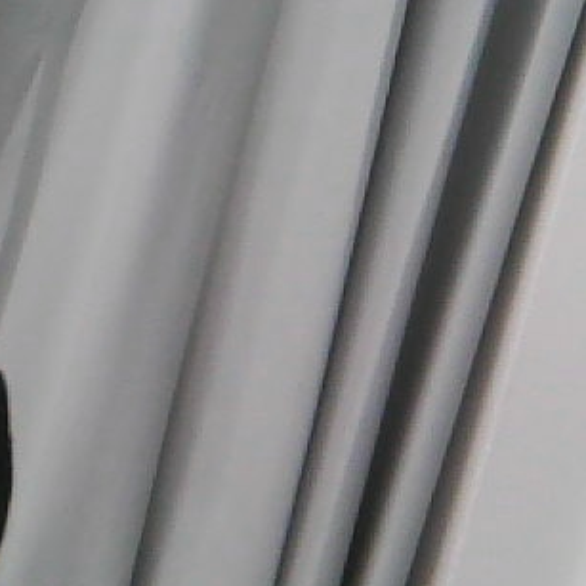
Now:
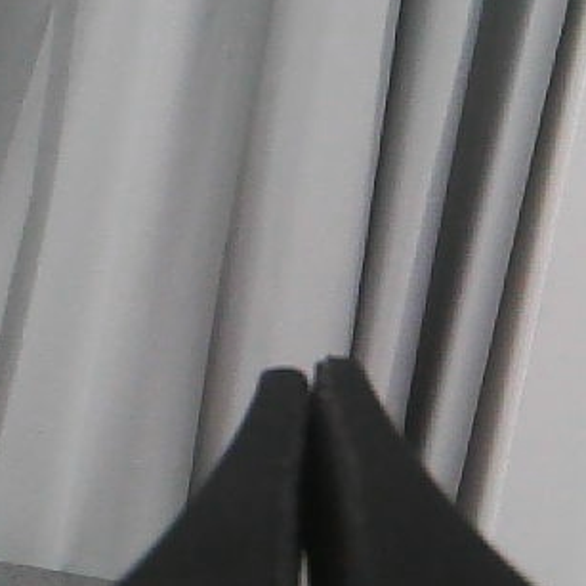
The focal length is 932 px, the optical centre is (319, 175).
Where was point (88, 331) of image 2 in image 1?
[51, 379]
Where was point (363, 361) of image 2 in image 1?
[328, 427]
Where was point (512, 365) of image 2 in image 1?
[477, 440]
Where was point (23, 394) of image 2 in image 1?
out of view
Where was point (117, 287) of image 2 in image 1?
[84, 336]
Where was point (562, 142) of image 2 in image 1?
[539, 219]
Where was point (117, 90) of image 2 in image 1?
[99, 137]
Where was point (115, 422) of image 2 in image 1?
[71, 475]
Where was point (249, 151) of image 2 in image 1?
[227, 206]
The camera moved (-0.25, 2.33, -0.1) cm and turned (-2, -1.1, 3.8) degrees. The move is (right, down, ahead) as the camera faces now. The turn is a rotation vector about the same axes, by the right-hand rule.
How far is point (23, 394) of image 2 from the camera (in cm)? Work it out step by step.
Match in image 1: out of view, so can't triangulate
Depth ≈ 76.8 cm
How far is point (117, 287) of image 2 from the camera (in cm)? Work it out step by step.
Match in image 1: (84, 336)
Lens distortion: small
Corrected for the turn = (84, 336) rotated by (2, 1.1, -3.8) degrees = (114, 316)
Disparity in y = 316 - 287 = 29 px
Pixels from centre = 316 - 175 = 141 px
Depth = (focal length × move down - pixels from centre × move ahead) / disparity = (932 × 2.33 - 141 × (-0.1)) / 29 = (2171.56 - (-14.1)) / 29 = 2185.66 / 29 = 75.4 cm
